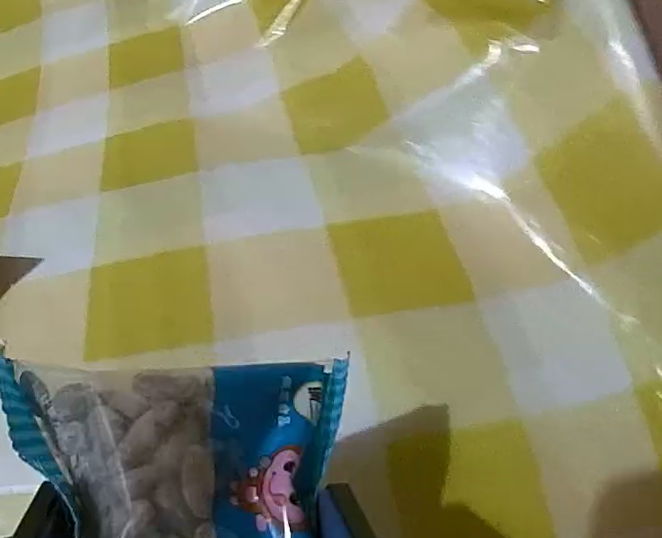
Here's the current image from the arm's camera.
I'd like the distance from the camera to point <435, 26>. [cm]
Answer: 26.7 cm.
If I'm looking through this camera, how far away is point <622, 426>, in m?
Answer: 0.190 m.
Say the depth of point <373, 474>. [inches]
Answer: 7.0 in.
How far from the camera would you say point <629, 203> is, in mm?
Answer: 208 mm.
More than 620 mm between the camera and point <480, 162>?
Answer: No.
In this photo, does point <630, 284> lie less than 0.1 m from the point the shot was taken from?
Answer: No.
